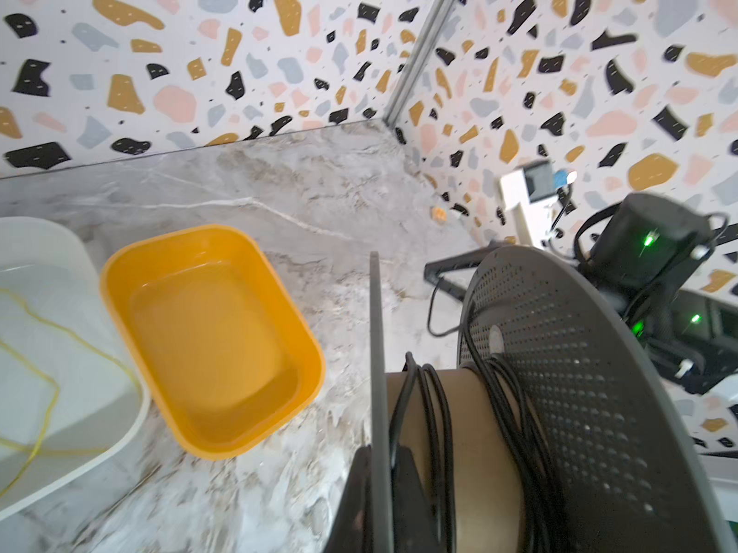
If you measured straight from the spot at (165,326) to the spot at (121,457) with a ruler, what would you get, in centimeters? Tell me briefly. The Euclidean distance from the spot at (165,326) to the spot at (121,457) measures 13.2 cm.
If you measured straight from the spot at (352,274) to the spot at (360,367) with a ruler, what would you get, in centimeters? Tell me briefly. The Euclidean distance from the spot at (352,274) to the spot at (360,367) measures 15.1 cm.
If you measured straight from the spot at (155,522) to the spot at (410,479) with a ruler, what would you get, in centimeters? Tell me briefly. The Euclidean distance from the spot at (155,522) to the spot at (410,479) measures 36.5 cm.
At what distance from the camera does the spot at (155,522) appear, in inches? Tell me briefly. In camera coordinates, the spot at (155,522) has a depth of 12.1 in.
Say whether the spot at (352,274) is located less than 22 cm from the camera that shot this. no
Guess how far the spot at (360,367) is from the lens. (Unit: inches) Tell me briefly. In camera coordinates, the spot at (360,367) has a depth of 18.3 in.
